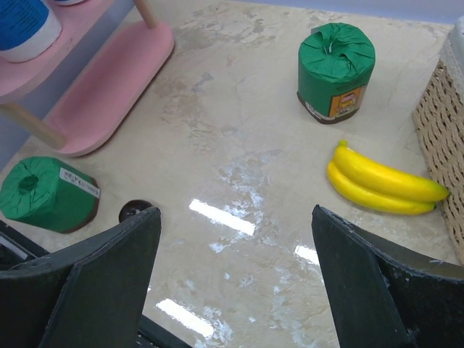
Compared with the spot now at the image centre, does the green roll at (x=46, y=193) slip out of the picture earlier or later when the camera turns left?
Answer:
later
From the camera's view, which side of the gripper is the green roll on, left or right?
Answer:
left
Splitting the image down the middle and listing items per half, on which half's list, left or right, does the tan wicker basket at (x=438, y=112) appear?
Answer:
right
